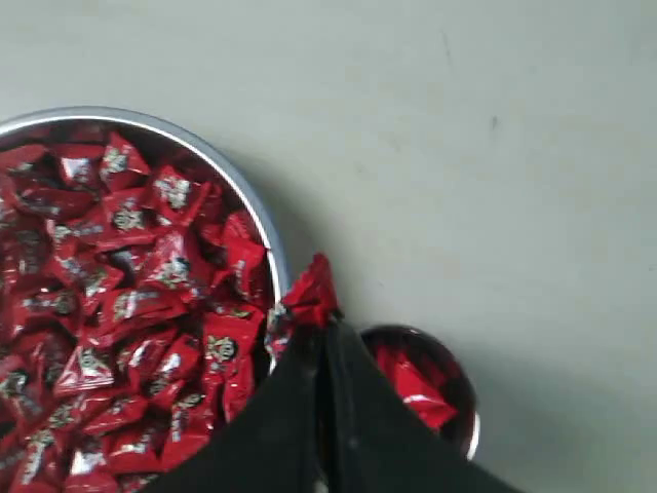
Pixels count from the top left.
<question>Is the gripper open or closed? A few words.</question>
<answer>Closed on a red packet</answer>
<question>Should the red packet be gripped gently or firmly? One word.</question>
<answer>Gently</answer>
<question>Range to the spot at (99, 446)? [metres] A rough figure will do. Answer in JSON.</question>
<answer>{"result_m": 0.24}</answer>
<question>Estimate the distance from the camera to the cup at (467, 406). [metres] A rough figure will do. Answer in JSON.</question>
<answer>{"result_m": 0.19}</answer>
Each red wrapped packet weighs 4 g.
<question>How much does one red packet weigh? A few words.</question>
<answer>4 g each</answer>
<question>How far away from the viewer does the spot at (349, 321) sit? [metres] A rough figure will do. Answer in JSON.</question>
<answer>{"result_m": 0.27}</answer>
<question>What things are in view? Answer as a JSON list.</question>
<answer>["large round metal container", "red wrapped packets", "small round cup", "dark gripper", "pale surface"]</answer>
